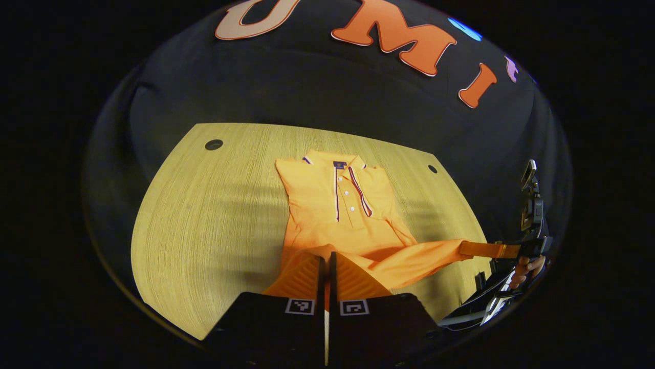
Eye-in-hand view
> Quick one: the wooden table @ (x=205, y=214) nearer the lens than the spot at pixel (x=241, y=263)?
No.
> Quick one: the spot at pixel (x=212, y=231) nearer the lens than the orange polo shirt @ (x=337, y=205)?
Yes.
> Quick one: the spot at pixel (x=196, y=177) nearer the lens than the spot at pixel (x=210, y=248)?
No.
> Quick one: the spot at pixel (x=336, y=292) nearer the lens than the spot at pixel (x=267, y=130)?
Yes.
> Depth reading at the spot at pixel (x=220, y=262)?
Around 20.4 centimeters.
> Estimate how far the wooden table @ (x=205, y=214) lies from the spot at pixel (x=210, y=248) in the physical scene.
Around 8.0 centimeters.
